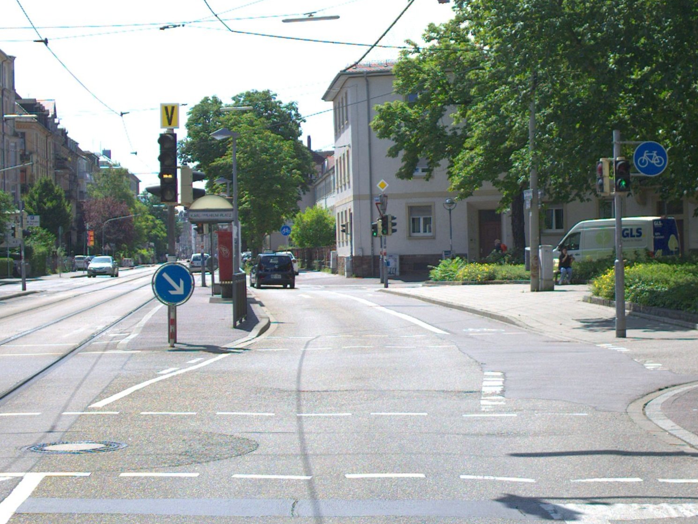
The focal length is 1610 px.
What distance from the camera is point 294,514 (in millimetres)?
9284

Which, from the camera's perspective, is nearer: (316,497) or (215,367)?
(316,497)

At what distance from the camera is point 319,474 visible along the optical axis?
36.5 feet

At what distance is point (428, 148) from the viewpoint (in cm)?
7554

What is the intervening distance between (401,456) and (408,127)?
6216 cm

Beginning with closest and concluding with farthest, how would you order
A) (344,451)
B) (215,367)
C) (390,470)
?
(390,470) < (344,451) < (215,367)

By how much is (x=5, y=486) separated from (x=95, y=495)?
2.20ft

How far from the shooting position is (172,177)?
991 inches

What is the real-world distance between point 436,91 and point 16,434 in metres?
59.9

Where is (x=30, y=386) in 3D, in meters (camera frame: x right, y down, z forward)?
(-3.81, 1.47, 19.27)

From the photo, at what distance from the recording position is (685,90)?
30.5 metres

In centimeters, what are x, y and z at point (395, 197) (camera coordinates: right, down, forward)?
(196, -270, 6755)

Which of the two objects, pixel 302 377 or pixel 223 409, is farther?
pixel 302 377

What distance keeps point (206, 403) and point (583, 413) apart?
3.85m

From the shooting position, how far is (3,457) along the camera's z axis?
475 inches

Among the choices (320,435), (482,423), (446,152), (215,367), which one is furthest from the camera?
(446,152)

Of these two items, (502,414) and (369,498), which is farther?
(502,414)

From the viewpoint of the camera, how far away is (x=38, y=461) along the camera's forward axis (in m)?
11.8

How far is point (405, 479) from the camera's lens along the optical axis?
35.4ft

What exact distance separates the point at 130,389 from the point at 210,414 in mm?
3194

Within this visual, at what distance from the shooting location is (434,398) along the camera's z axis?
17311 mm

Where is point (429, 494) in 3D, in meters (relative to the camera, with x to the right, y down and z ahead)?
(0.50, 1.44, 10.07)

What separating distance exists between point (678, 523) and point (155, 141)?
17.3 meters
